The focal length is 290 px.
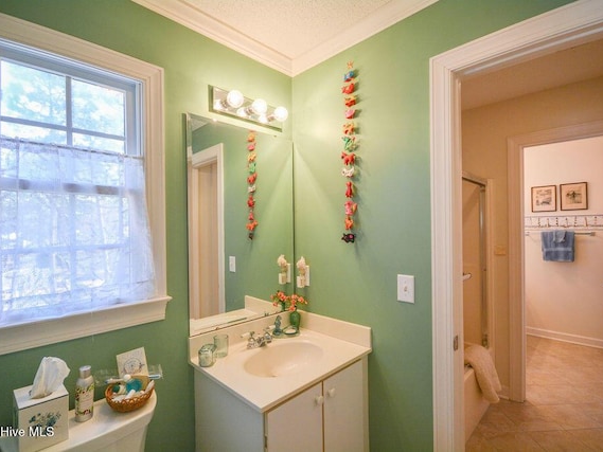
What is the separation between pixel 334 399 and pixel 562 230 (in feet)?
12.9

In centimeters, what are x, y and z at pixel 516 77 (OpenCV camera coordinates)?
(158, -109, 220)

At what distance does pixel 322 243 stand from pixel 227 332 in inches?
29.5

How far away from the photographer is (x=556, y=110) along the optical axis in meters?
2.35

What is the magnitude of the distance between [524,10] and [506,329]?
7.77 feet

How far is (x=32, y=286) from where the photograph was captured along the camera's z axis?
1041mm

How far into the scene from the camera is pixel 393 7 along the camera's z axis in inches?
57.0

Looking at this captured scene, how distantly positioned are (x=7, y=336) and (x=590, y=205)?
5.18 metres

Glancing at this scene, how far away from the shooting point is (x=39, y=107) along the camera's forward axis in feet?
3.63

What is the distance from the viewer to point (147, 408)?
1121mm

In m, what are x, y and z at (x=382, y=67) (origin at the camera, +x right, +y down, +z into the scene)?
(0.41, -0.82, 1.52)

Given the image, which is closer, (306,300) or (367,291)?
(367,291)

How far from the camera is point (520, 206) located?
249 centimetres

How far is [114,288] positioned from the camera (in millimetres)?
1220

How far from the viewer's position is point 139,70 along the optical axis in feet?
4.26

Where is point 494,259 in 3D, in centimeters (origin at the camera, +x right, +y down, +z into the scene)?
(167, 30, 258)

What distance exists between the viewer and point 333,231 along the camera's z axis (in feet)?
5.72

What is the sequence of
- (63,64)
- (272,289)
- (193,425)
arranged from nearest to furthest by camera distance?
(63,64) < (193,425) < (272,289)

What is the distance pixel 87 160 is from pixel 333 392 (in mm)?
1444

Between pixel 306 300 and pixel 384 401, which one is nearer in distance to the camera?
pixel 384 401

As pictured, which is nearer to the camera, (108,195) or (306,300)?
(108,195)

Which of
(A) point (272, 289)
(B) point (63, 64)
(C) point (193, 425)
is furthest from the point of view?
(A) point (272, 289)

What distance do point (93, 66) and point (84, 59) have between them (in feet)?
0.12
